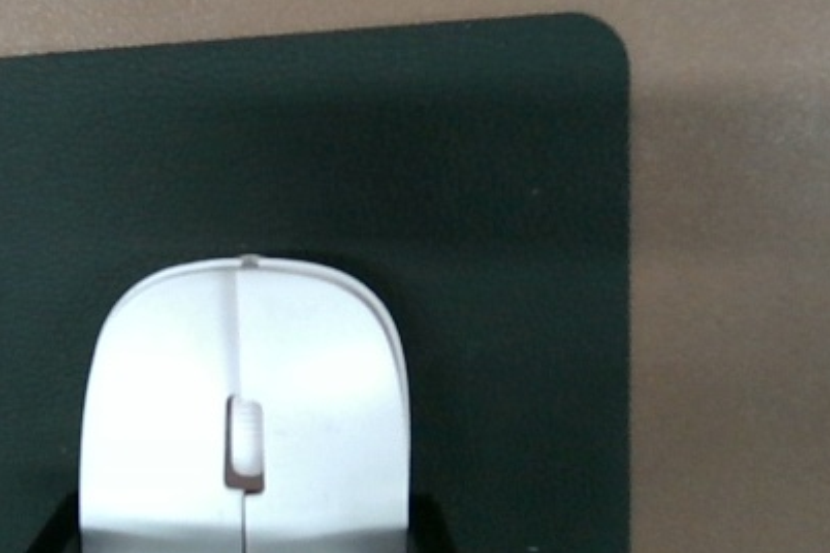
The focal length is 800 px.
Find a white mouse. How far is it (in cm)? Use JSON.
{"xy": [244, 481], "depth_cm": 14.3}
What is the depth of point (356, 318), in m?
0.142
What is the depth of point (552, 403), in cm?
15.9
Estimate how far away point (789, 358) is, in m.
0.157
